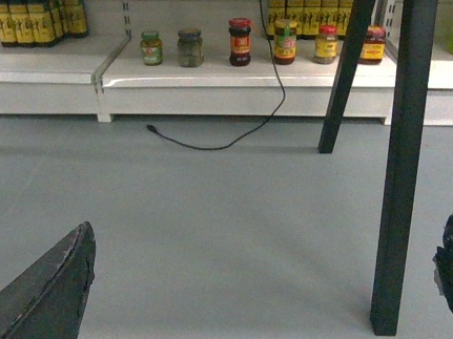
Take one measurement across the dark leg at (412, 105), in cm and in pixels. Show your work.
Real span ≈ 4.3 cm
Edges: (393, 104), (424, 107)
Apparent span = √((424 − 393)² + (107 − 104)²) = 31 px
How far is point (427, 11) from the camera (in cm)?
54.5
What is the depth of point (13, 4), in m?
1.360
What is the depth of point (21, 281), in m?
0.078
